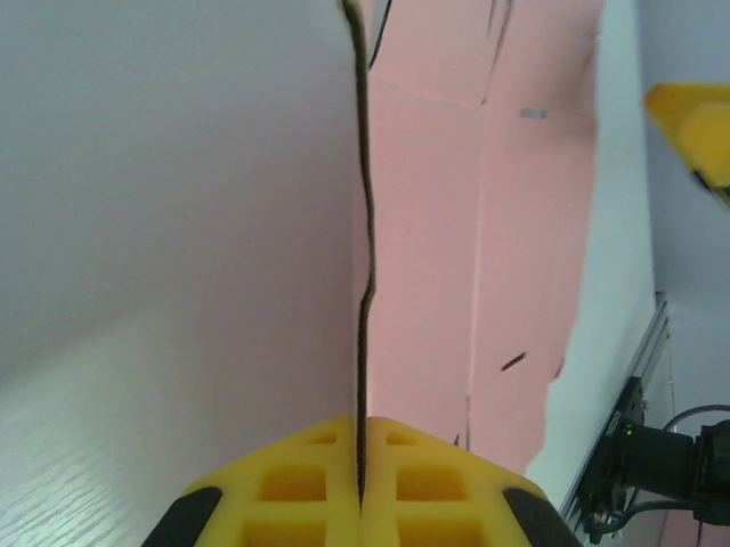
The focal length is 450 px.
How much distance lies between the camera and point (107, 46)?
12.2 cm

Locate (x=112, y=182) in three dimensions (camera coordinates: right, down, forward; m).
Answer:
(-0.069, -0.025, 0.123)

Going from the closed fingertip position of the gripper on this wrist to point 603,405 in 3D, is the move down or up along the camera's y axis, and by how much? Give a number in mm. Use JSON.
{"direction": "down", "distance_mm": 100}

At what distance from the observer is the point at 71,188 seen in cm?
11.6

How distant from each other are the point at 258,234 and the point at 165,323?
44mm

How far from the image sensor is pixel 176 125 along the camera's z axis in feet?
0.45

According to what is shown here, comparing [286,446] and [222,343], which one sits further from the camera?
[222,343]

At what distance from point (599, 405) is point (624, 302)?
12.8cm

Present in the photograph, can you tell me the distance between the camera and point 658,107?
225 mm

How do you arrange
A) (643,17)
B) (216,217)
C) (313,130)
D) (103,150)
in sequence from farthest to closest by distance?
(643,17), (313,130), (216,217), (103,150)

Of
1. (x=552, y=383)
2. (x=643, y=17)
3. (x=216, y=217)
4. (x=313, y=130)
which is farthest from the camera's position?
(x=643, y=17)

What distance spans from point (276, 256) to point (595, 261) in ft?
1.15

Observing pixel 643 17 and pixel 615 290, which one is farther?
pixel 643 17

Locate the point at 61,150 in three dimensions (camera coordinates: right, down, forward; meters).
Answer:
(-0.077, -0.032, 0.114)

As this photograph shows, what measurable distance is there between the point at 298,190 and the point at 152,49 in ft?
0.22

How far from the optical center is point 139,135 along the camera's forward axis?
0.13 m

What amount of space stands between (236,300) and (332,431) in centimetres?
8.2

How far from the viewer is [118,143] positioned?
0.12 m

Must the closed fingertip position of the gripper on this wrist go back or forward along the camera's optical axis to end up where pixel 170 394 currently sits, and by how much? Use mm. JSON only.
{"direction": "forward", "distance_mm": 42}

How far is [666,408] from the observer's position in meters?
0.66

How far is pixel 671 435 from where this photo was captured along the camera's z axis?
1.382ft

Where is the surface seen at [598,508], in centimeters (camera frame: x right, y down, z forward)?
(21.7, 21.6, 40.6)

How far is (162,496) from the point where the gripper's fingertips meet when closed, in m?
0.08

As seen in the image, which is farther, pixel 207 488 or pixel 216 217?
pixel 216 217

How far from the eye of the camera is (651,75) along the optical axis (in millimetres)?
569

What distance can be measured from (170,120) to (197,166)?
16 millimetres

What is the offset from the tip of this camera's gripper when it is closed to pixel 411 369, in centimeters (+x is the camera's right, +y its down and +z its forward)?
(2.1, 0.9, 11.2)
